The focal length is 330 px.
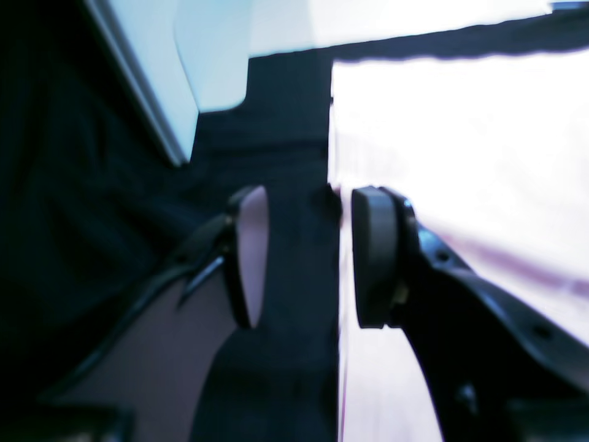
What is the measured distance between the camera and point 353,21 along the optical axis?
19.05 inches

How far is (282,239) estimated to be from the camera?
0.276 metres

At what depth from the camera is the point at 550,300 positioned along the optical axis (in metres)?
0.212

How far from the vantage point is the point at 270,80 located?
1.392 feet

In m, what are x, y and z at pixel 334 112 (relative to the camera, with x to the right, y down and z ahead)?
(0.045, -0.118, 0.363)

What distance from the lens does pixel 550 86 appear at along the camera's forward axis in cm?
33.5

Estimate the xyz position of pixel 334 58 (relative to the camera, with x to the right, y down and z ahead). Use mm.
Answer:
(52, -211, 431)

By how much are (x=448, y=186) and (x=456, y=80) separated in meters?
0.161

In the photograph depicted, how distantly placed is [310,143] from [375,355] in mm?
212

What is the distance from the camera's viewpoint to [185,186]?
33.5 cm

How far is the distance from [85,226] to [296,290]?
0.673 feet

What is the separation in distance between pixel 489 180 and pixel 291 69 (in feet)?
0.921

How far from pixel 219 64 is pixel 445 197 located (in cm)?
35.4

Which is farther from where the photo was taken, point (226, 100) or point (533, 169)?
point (226, 100)

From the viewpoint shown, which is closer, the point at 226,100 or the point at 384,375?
the point at 384,375

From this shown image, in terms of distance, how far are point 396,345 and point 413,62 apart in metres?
0.340

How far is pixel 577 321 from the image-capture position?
0.201 metres

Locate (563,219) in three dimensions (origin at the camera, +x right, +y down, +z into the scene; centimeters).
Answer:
(20.8, -0.1, 24.2)

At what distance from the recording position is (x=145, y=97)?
14.05 inches

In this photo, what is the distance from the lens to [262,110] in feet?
1.276

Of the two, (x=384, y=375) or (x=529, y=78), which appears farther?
(x=529, y=78)
